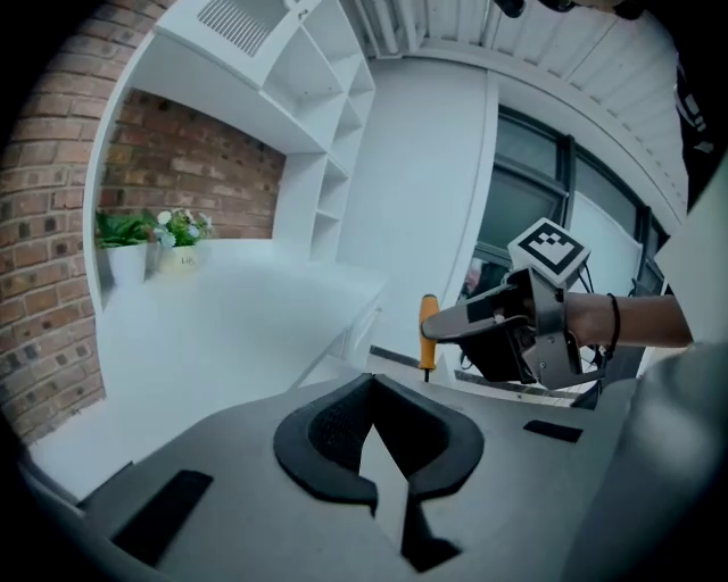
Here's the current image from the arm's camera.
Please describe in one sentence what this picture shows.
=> A wide-angle view from a gripper shows a room with a white desk and shelving unit against a brick wall, while a person's arm at the right operates another gripper that holds a tool.
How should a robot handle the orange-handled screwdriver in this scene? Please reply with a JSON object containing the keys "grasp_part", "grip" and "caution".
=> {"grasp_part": "handle", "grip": "firm, with the fingers closed around the sides of the handle", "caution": "keep the metal tip pointed away from people and wait until the other gripper is ready to release it"}
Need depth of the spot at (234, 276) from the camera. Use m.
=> 0.427 metres
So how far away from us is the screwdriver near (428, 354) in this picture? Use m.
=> 0.183 metres
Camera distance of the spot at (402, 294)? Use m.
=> 1.255 metres
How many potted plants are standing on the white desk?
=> Two potted plants
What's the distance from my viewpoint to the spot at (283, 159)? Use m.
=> 0.717 metres
